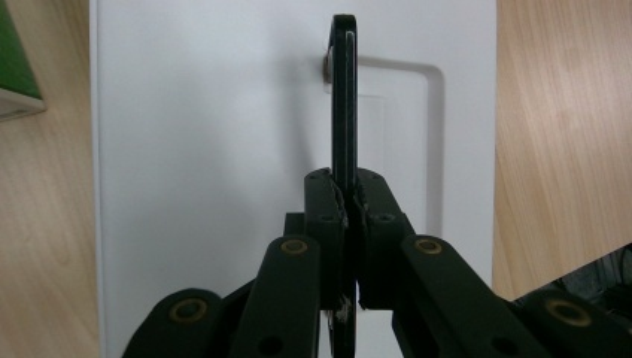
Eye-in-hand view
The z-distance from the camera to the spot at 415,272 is 0.065 m.
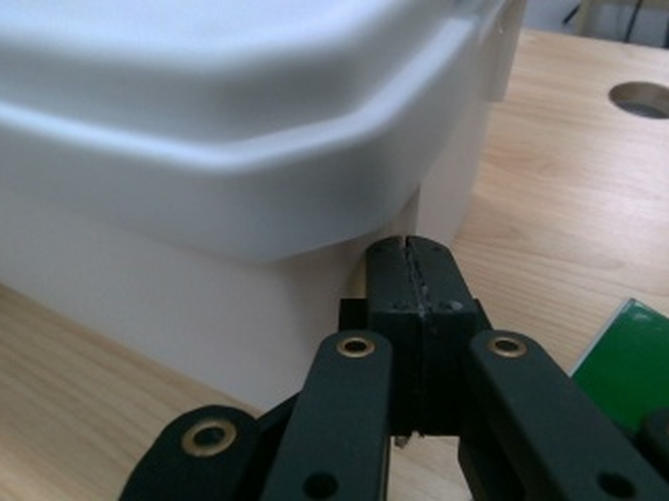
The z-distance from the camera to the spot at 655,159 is 0.251 m.
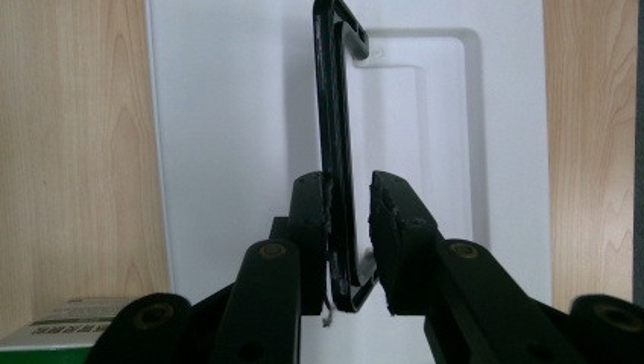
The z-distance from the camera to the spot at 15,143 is 0.257 m.
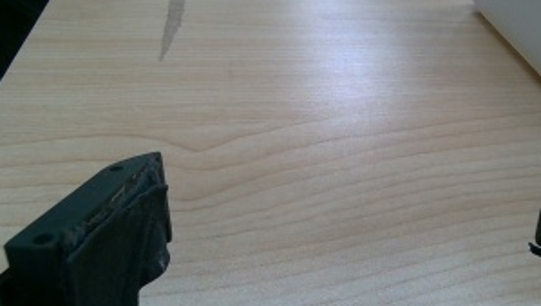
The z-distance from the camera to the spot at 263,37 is 0.223 m.
